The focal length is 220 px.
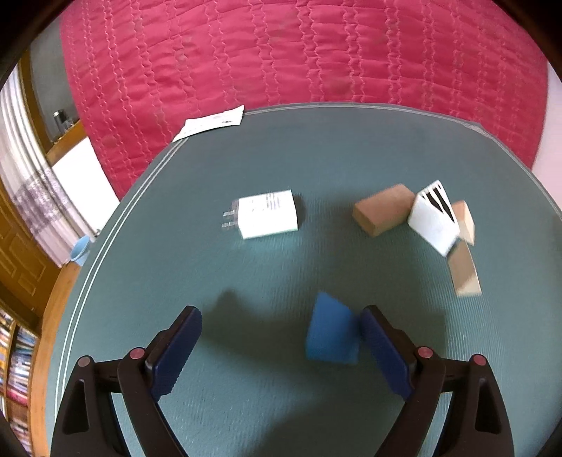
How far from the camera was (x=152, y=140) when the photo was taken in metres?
0.487

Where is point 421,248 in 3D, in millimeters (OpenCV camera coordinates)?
(106, 1, 143)

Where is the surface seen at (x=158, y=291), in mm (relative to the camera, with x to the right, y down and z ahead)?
(-99, 36, 151)

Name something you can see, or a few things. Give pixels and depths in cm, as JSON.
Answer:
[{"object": "wooden blocks", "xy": [383, 209], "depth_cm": 15.3}, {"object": "blue block", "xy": [332, 334], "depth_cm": 10.1}]

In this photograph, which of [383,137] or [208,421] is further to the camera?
[383,137]

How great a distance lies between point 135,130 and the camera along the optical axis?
0.457 m

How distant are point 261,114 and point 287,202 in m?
0.328

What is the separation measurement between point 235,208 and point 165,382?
0.417ft

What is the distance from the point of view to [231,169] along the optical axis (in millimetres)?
248

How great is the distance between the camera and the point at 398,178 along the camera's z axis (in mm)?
199

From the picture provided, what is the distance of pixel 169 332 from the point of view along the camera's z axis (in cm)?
8.2

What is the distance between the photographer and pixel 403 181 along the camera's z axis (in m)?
0.195

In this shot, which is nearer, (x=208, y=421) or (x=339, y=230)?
(x=208, y=421)

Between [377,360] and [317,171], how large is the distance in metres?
0.191

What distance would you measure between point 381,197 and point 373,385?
0.137 m

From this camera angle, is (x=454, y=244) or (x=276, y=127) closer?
(x=454, y=244)

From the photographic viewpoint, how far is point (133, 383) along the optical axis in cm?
4.8

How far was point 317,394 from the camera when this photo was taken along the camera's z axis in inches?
3.78
